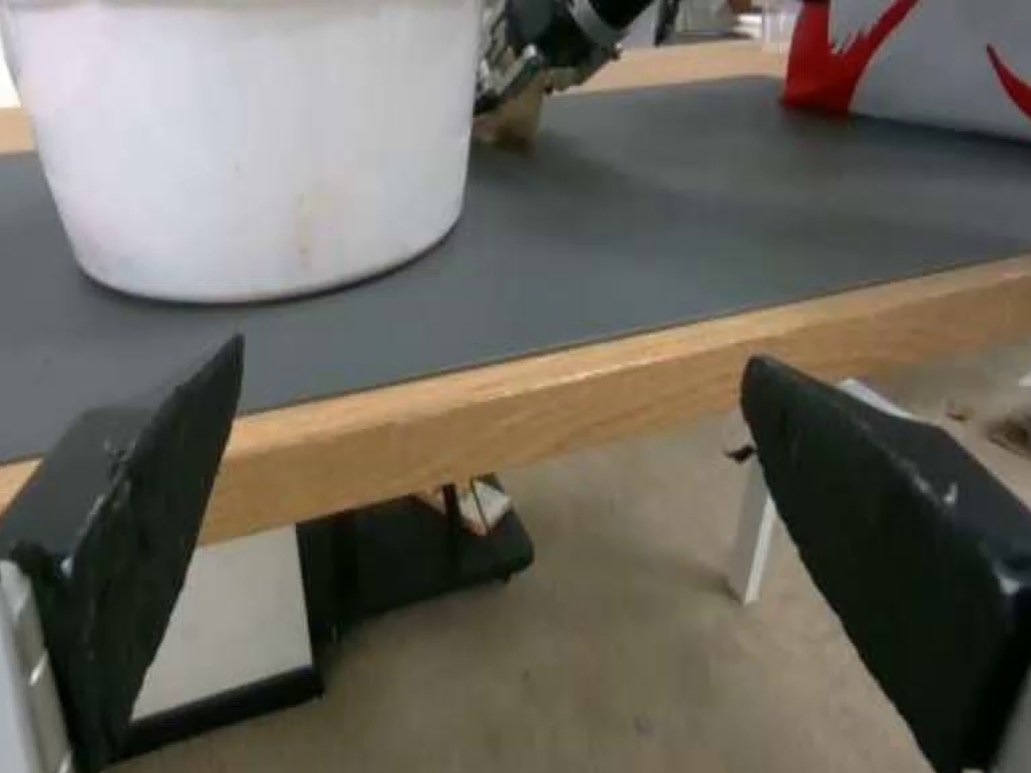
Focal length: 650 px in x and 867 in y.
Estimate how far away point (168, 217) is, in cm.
24.9
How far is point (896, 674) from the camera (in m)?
0.09
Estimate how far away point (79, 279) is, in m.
0.31
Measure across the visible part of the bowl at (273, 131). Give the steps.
Physical size ~ 18.2 cm
Opposite edges: (36, 144), (471, 121)
Size in the image = sqrt((471 - 36)**2 + (144 - 121)**2) = 436 px
